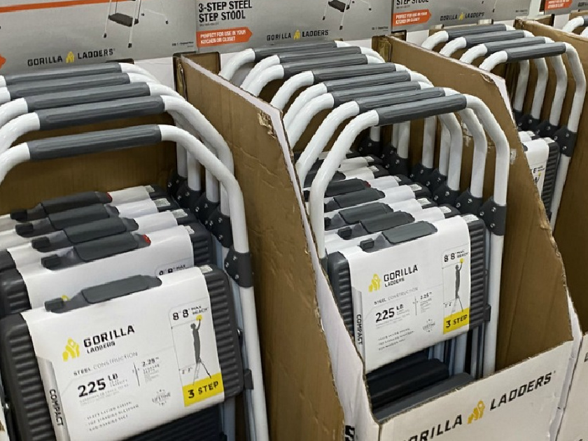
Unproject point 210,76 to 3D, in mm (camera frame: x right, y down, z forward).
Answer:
(-152, -262, 1142)

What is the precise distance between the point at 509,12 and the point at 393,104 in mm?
916

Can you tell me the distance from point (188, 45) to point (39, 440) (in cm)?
80

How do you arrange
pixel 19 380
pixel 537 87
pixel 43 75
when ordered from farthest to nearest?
pixel 537 87
pixel 43 75
pixel 19 380

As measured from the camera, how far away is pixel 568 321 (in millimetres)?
1172

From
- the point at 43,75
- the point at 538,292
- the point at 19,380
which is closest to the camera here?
the point at 19,380

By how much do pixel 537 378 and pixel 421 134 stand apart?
607 mm

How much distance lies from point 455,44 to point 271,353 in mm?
899

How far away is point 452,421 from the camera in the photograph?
101 centimetres

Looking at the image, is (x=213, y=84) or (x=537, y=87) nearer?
(x=213, y=84)

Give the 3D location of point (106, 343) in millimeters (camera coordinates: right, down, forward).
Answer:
(-280, 183, 929)

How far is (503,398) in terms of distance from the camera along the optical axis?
107 centimetres

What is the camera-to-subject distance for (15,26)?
3.62 feet

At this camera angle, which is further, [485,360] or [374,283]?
[485,360]

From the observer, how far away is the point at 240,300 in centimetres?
109

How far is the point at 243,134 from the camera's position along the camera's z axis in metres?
1.05

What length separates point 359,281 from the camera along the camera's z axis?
1.10 m

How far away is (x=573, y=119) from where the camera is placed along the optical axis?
63.9 inches

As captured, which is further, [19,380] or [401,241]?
[401,241]

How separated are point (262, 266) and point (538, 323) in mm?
577

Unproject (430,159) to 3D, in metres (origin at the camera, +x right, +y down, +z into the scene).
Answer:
(0.30, -0.13, 1.40)

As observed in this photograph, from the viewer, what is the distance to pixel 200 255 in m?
1.09

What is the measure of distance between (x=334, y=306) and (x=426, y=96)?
0.44 m
